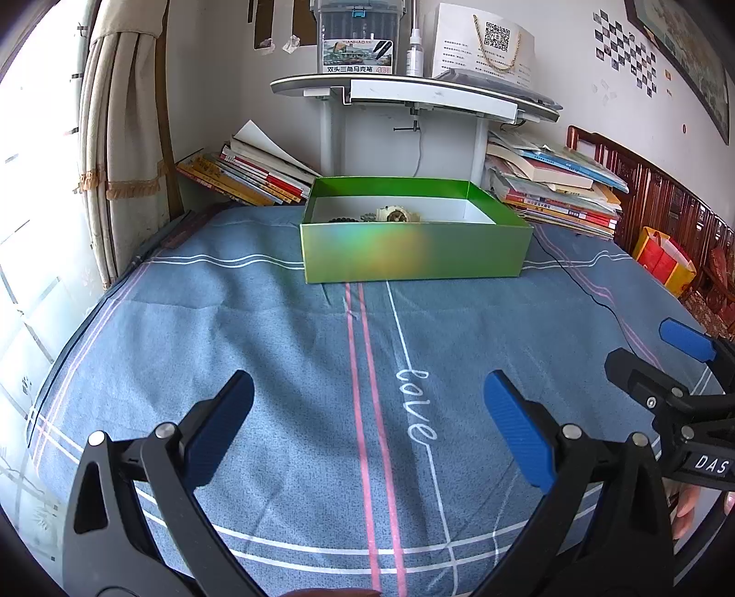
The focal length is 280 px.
Which is nearer to the camera, would you say: the surface at 431,509 or the cream watch @ 396,214?
the surface at 431,509
Say the depth of the small white desk @ 414,92. Use cm.
30.4 cm
At what distance from the camera does the shiny green open box @ 414,250 appear (cm)?
30.0 cm
Does the surface at 389,180 appear deeper in the image than the surface at 390,506?
yes
quick q: the surface at 191,208 farther from cam than the surface at 458,505?
yes
